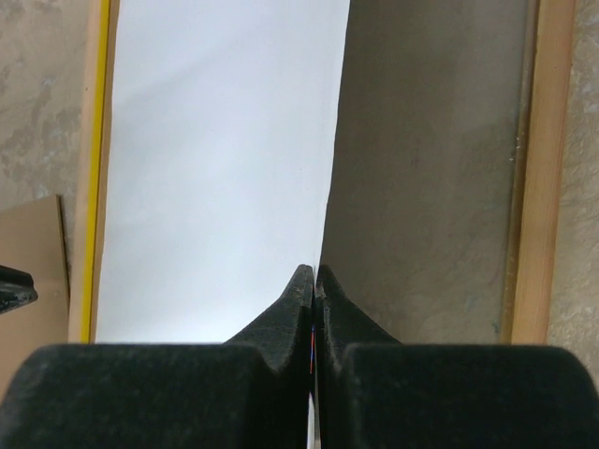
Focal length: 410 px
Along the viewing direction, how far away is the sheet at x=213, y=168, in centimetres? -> The camera is 28.5 centimetres from the sheet at x=213, y=168.
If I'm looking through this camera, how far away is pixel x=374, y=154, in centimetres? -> About 23.9 centimetres from the camera.
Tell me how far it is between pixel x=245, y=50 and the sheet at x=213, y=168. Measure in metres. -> Approximately 0.082 metres.
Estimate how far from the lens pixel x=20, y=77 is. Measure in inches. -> Estimated at 15.9 inches.
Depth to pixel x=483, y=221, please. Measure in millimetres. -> Its depth is about 210 millimetres.
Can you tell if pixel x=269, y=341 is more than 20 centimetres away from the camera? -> no
